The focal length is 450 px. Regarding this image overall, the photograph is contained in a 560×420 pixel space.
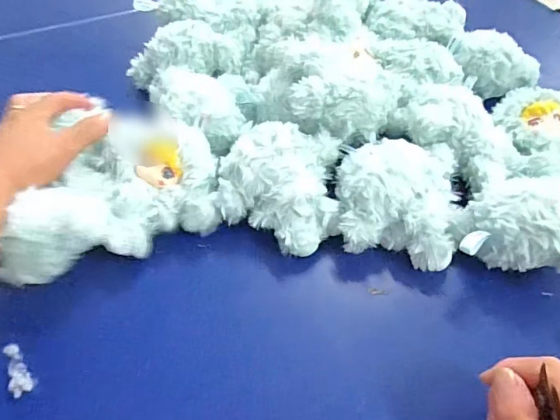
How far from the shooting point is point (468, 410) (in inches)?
12.82

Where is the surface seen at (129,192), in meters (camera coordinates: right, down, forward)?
(-0.132, -0.015, 0.400)

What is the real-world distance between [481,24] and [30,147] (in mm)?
678

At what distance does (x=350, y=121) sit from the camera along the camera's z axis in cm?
43.4

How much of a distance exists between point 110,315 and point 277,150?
0.667 feet

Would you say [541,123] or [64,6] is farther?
[64,6]

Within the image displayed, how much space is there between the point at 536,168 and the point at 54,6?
1.057 m

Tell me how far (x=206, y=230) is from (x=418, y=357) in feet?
0.694

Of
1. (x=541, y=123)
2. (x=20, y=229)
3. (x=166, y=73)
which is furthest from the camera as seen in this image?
(x=166, y=73)

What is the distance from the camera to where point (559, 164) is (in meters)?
0.415

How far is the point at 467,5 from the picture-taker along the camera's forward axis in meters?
0.731

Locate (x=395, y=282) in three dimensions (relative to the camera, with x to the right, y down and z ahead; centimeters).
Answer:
(10.2, 6.4, 39.7)

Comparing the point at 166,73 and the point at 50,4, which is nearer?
the point at 166,73

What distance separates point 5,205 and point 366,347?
30.8cm

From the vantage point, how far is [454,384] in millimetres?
338

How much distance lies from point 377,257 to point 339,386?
12.0 cm

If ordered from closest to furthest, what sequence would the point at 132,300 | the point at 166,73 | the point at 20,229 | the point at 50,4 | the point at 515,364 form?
1. the point at 515,364
2. the point at 20,229
3. the point at 132,300
4. the point at 166,73
5. the point at 50,4

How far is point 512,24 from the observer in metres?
0.698

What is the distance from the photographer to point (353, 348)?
36.7 cm

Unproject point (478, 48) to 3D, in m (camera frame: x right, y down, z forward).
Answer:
(0.229, -0.187, 0.516)

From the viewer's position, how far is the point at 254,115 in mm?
498

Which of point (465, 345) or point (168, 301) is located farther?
point (168, 301)

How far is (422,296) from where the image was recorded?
0.385 meters
